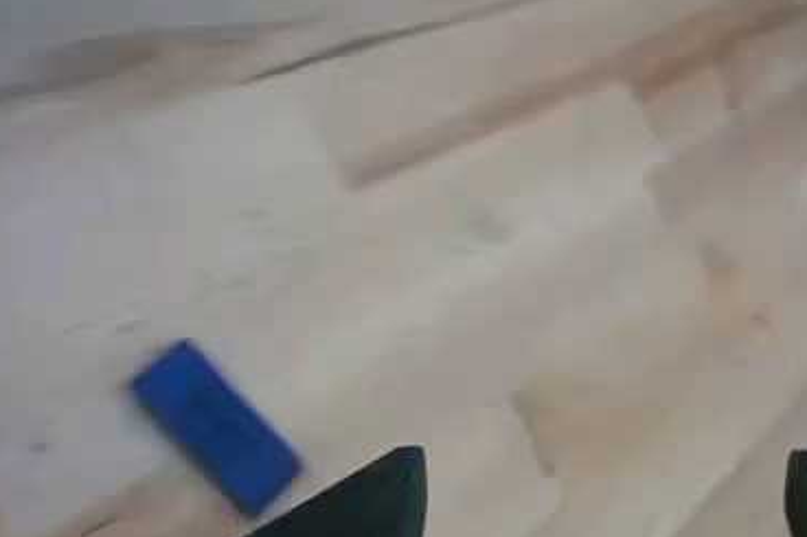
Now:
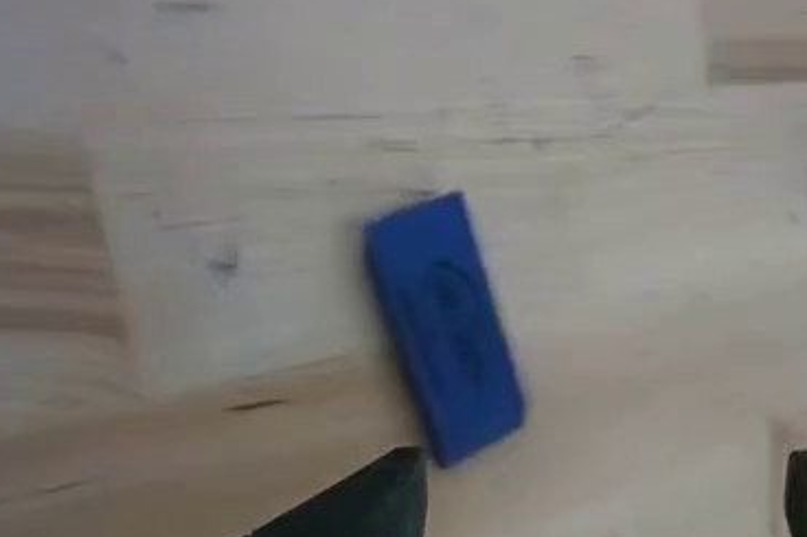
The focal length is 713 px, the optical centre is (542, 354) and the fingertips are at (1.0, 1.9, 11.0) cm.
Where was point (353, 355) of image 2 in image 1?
[157, 467]
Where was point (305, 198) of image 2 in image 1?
[81, 382]
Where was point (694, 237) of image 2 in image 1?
[386, 295]
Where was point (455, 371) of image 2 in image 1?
[234, 451]
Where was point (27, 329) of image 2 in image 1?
out of view
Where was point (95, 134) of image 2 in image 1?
out of view
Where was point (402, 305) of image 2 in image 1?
[178, 423]
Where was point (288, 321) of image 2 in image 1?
[101, 462]
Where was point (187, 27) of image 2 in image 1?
out of view
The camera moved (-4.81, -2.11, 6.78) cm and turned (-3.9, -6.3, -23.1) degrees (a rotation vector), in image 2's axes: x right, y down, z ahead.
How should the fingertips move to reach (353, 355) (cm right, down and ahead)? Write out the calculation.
Same point in image 1: (157, 467)
Lens distortion: small
Without the rotation = (157, 467) rotated by (3.9, 6.3, 23.1) degrees = (248, 278)
Parallax in x = 248 - 353 = -105 px
Pixels from centre = 248 - 542 = -294 px
Depth = (focal length * move right - pixels from centre * move ahead) / parallax = (713 * (-4.81) - (-294) * 6.78) / (-105) = (-3429.53 - (-1993.32)) / (-105) = -1436.21 / (-105) = 13.7 cm
Right of the camera = (x - centre x) * depth / focal length = (353 - 542) * 13.7 / 713 = -3.6 cm
Down from the camera = (y - centre y) * depth / focal length = (355 - 354) * 13.7 / 713 = 0.0 cm
From the fingertips = (right, down, depth) - fingertips = (-3.6, 0.0, 13.7) - (1.0, 1.9, 11.0) = (-4.6, -1.9, 2.7) cm
Between the fingers? no
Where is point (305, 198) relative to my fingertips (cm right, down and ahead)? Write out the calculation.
Same point in image 1: (81, 382)
Lens distortion: too large to triangulate
Estimated depth ~ 12.2 cm
Right of the camera = (x - centre x) * depth / focal length = (305 - 542) * 12.2 / 713 = -4.1 cm
Down from the camera = (y - centre y) * depth / focal length = (198 - 354) * 12.2 / 713 = -2.7 cm
From the fingertips = (right, down, depth) - fingertips = (-4.1, -2.7, 12.2) - (1.0, 1.9, 11.0) = (-5.1, -4.6, 1.2) cm
Between the fingers? no
